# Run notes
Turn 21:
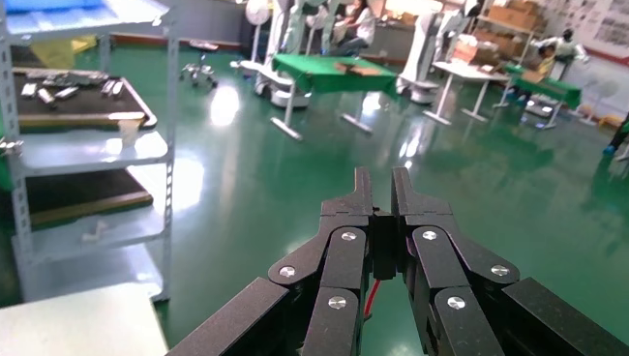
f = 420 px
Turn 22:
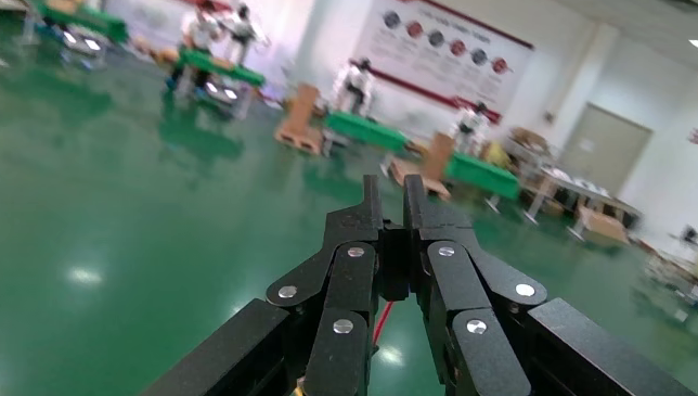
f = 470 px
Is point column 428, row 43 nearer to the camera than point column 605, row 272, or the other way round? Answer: It looks like point column 605, row 272 is nearer.
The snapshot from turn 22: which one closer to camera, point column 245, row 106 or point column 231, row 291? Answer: That would be point column 231, row 291.
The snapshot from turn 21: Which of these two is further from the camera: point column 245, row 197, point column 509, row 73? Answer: Point column 509, row 73 is the more distant one.
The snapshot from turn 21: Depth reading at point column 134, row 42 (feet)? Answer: Estimated at 18.6 ft.
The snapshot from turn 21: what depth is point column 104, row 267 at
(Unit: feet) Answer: About 6.5 ft from the camera.
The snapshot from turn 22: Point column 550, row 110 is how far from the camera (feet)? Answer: Its depth is about 30.9 ft.
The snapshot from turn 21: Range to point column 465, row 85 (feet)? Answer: Maybe 25.4 ft.
